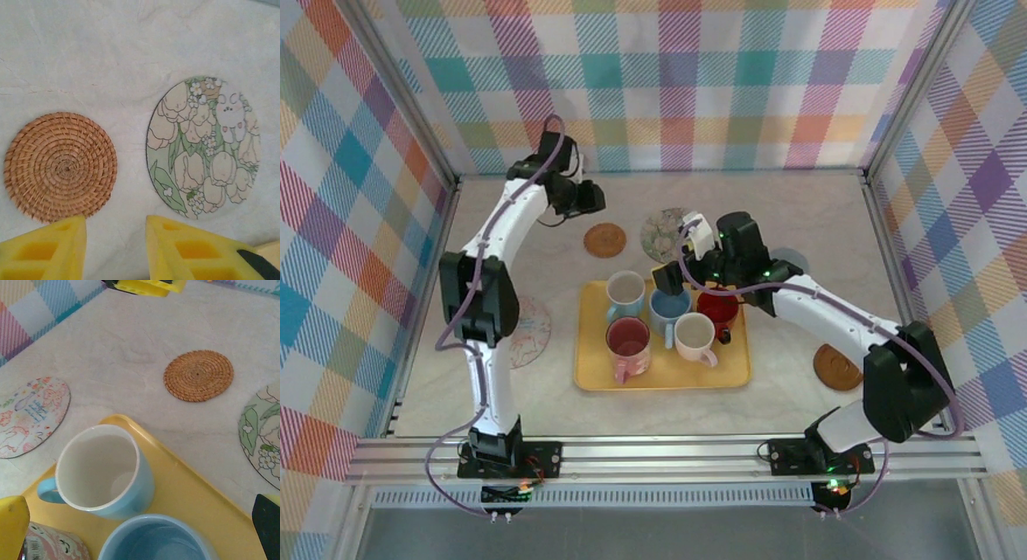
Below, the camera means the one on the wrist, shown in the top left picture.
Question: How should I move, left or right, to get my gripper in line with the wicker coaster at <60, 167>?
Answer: left

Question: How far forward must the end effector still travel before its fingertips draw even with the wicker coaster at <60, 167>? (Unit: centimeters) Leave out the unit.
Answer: 11.6

